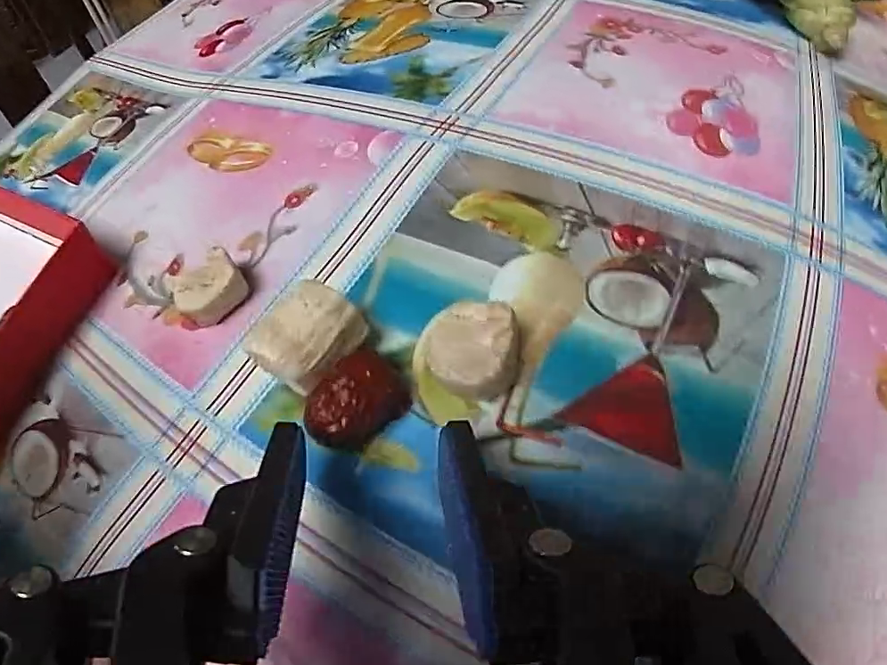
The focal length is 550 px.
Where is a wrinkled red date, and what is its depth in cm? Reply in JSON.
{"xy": [361, 397], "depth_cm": 13.0}
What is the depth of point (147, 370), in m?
0.17
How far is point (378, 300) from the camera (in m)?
0.16
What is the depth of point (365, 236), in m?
0.18
